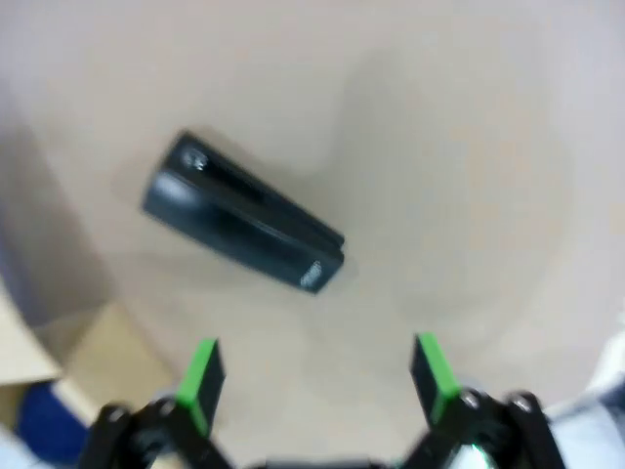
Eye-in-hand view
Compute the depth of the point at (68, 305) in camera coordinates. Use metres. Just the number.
0.257
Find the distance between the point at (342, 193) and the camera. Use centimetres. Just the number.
20.9
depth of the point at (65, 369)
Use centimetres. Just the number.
18.5
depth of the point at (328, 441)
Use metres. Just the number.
0.338
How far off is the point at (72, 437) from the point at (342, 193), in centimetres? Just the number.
34.4
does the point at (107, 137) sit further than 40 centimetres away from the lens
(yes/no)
No.
